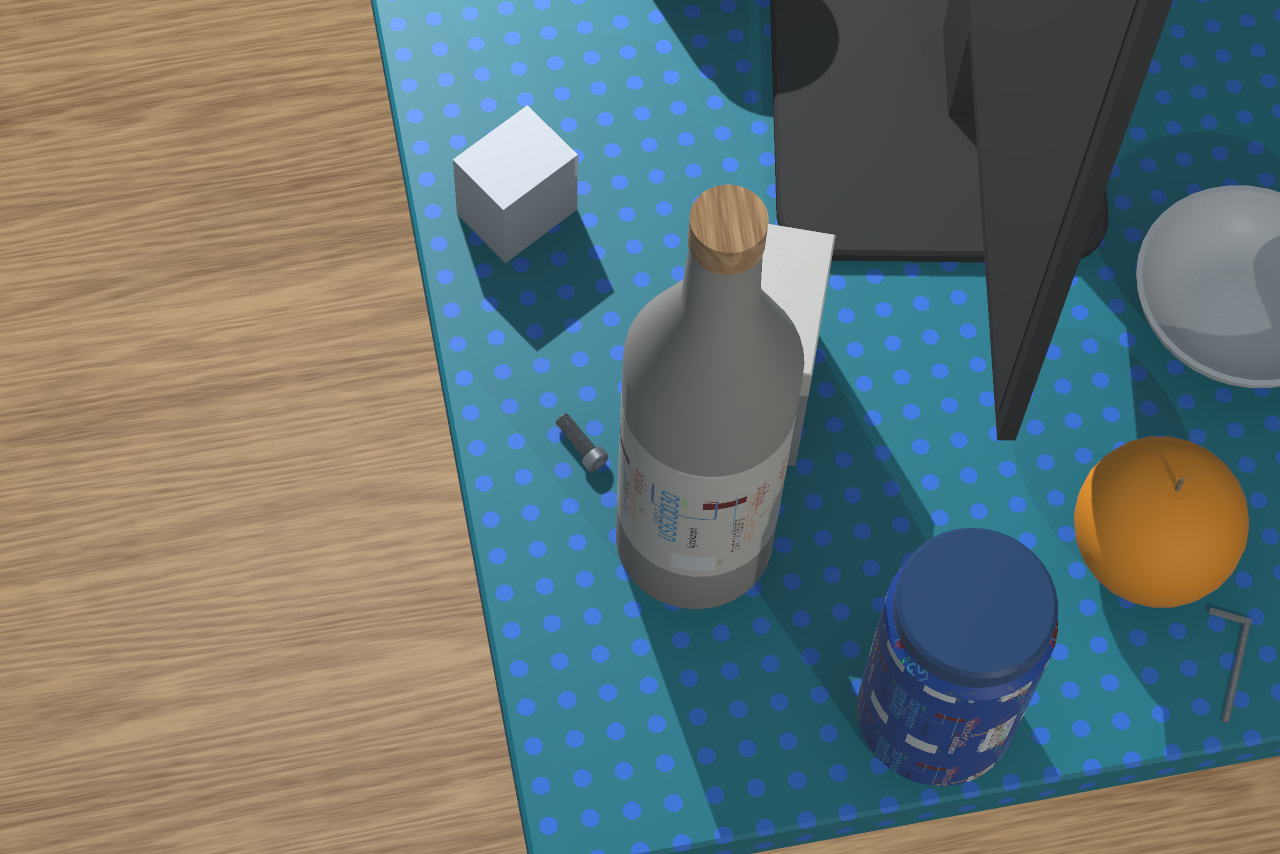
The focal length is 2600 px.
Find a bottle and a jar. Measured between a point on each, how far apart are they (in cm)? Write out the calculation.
Bottle: at (707, 415), depth ~ 106.4 cm
Jar: at (957, 656), depth ~ 108.1 cm
Offset in the image plane ~ 14.5 cm
Depth offset = 108.1 - 106.4 = 1.7 cm
Straight-line distance = sqrt(offset in the image plane**2 + depth offset**2) = sqrt(14.5**2 + 1.7**2) = 14.6 cm
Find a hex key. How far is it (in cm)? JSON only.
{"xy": [1237, 659], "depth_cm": 123.2}
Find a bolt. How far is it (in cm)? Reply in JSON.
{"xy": [582, 443], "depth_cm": 126.5}
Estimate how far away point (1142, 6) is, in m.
0.841
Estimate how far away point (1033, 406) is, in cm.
129.1
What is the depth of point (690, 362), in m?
1.048
